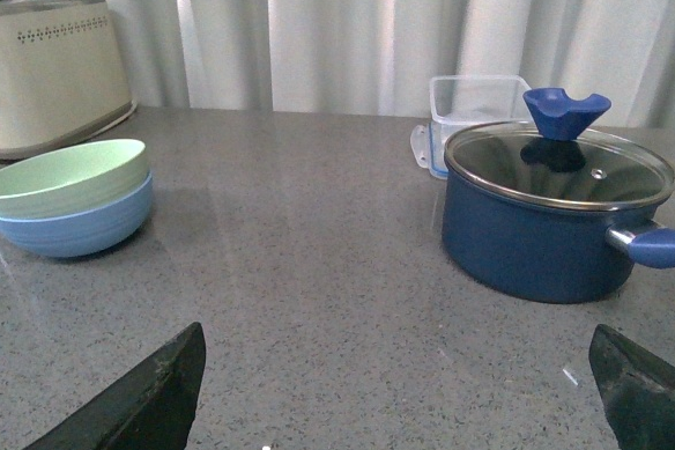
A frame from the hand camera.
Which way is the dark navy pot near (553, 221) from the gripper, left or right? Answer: right
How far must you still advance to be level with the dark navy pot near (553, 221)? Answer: approximately 7.8 inches
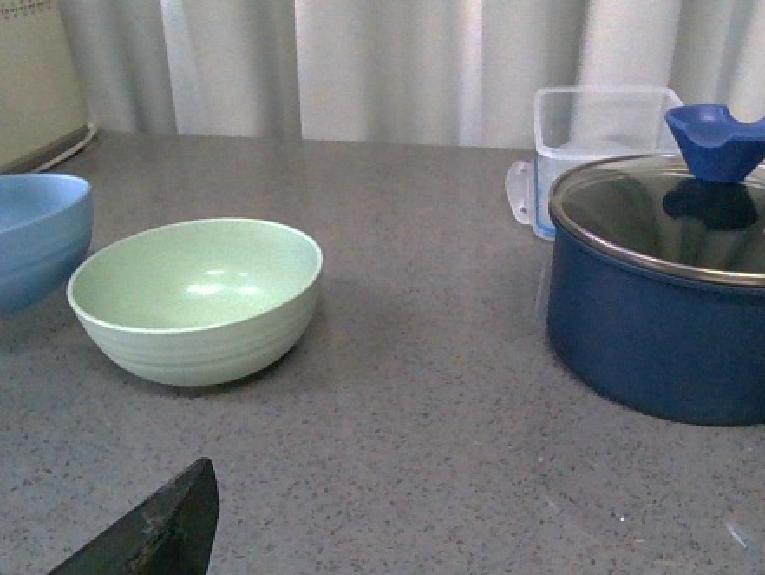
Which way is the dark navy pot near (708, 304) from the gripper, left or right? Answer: right
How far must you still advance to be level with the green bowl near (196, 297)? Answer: approximately 12.3 inches
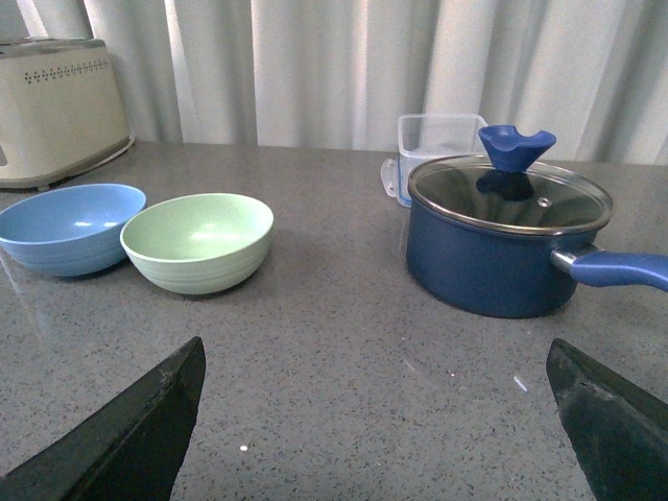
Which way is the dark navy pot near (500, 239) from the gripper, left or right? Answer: right
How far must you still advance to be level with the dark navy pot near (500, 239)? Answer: approximately 7.9 inches
